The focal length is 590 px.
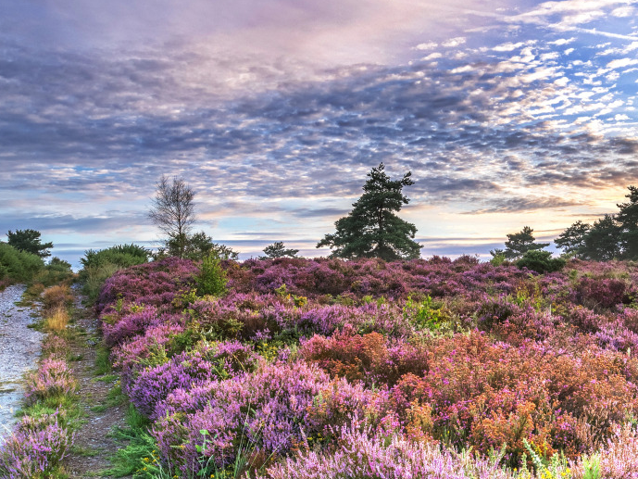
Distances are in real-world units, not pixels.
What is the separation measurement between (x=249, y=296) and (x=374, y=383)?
762 centimetres

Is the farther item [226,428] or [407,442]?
[226,428]

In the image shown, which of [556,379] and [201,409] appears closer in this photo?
[556,379]

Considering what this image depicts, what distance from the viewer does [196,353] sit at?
30.9 feet

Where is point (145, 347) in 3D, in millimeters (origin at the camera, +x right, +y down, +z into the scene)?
(-2813, 1929, 11722)

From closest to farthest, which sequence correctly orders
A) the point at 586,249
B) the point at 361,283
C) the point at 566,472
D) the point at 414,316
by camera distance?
the point at 566,472
the point at 414,316
the point at 361,283
the point at 586,249

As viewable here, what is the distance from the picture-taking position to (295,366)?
24.3 feet

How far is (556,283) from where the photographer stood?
16321 mm

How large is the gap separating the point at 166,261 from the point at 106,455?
21407 millimetres

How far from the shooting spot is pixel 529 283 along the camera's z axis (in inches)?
646

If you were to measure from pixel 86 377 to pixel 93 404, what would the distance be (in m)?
2.51

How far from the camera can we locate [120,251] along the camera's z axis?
1560 inches

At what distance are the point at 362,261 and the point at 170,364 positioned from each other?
1443cm

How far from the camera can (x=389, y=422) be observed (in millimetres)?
5414

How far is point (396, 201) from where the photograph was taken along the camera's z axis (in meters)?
39.1

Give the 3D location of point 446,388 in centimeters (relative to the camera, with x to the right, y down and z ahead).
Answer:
(140, 160, 618)

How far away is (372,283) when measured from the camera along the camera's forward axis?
57.3 ft

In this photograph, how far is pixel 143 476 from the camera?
748cm

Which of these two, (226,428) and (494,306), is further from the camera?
(494,306)

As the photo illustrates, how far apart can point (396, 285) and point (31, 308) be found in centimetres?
1587

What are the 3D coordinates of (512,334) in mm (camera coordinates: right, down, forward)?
(3279, 1628, 9443)

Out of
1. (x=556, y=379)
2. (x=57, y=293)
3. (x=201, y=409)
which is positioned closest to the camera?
(x=556, y=379)

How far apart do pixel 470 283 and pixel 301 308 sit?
25.1ft
